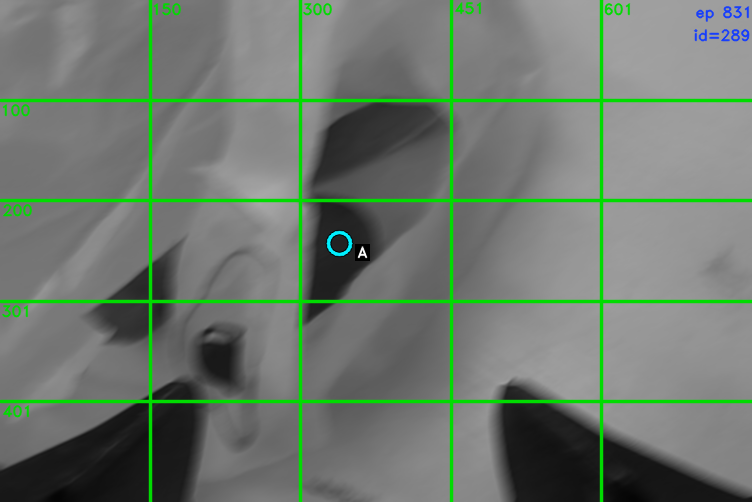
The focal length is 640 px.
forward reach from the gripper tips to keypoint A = 0.08 m.
